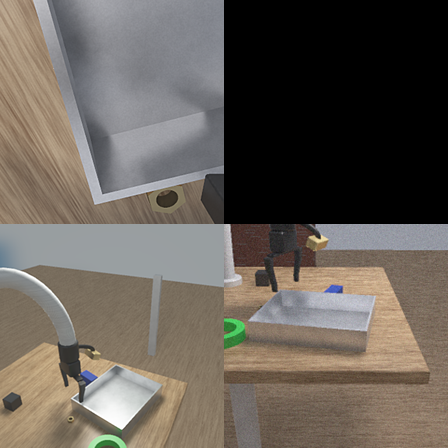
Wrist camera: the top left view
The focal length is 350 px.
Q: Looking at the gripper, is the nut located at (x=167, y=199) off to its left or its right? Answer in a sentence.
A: Compared with the jaws, the nut located at (x=167, y=199) is off to the right.
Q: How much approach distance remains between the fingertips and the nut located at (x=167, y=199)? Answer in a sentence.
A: Along the gripper's pointing direction, the nut located at (x=167, y=199) lies ahead of the fingertips by 5.3 centimetres.
